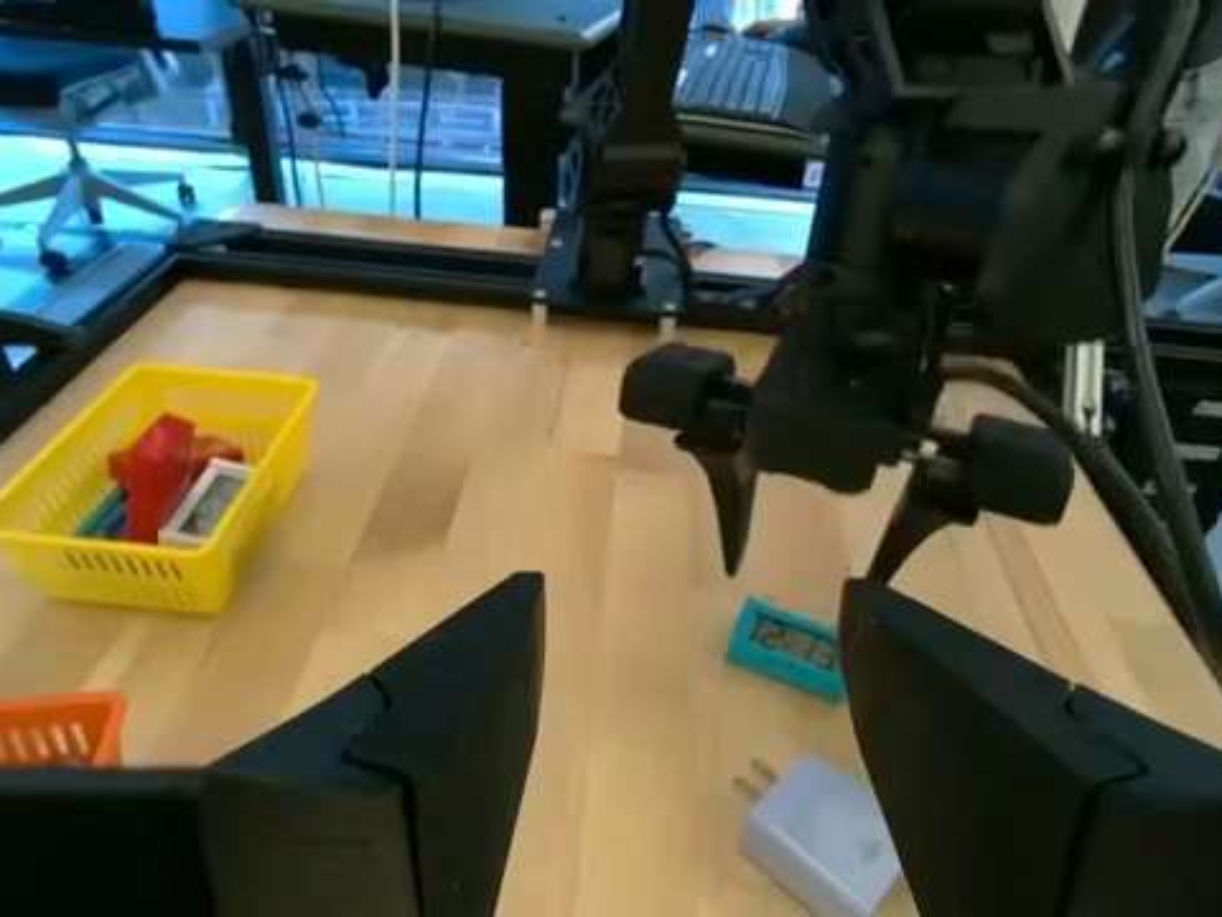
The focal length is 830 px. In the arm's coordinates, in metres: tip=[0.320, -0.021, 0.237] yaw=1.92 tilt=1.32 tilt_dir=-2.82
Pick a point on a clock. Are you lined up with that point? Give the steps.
Clock: pixel (785, 645)
Spot straight below the gripper: below the picture
Offset right in the picture ≈ 0.099 m
Offset up in the picture ≈ 0.212 m
Picture right, in the arm's axes = (cos(yaw), sin(yaw)) = (cos(1.92), sin(1.92)) = (-0.342, 0.940)
Picture up, in the arm's axes = (-sin(yaw), cos(yaw)) = (-0.940, -0.342)
Move = offset right × picture right + offset up × picture up = 0.099 × (-0.342, 0.940) + 0.212 × (-0.940, -0.342) = (-0.233, 0.021) m
New position = tip + move = (0.320, -0.021) + (-0.233, 0.021) = (0.087, 0.000) m
Length of the move = √((-0.233)² + 0.021²) = 0.234 m
Lined up (within 0.02 m)? 0.234 ≥ 0.02, so no
